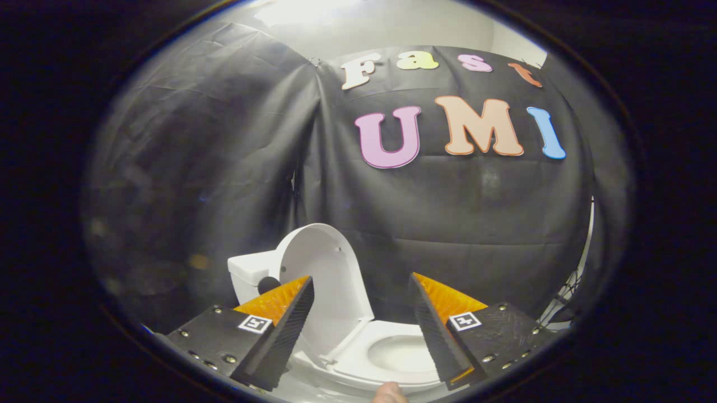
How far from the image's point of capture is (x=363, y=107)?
0.79 meters

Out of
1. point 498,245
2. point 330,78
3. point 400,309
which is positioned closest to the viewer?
point 498,245

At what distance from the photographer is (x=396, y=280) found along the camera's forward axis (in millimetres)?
657

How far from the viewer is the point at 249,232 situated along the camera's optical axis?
1.874 feet

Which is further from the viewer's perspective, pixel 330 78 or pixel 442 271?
pixel 330 78

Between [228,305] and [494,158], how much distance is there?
3.699ft

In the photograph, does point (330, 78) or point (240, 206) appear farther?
point (330, 78)

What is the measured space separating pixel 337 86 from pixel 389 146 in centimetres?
65.7

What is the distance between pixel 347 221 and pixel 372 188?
0.615 ft

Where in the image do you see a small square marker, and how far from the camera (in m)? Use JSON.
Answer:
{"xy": [255, 323], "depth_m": 0.063}

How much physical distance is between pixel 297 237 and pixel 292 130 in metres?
0.66

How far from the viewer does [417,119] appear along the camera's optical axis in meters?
0.66

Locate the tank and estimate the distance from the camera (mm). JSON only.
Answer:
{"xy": [249, 273], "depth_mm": 254}

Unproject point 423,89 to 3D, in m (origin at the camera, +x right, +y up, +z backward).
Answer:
(0.276, 0.632, -0.644)

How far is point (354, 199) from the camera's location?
0.76 meters

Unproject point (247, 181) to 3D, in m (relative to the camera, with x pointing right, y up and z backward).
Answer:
(-0.433, 0.120, -0.584)

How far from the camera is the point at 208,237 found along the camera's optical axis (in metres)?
0.45

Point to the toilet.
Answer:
[386, 359]

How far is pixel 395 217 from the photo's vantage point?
26.52 inches

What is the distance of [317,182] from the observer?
2.624ft
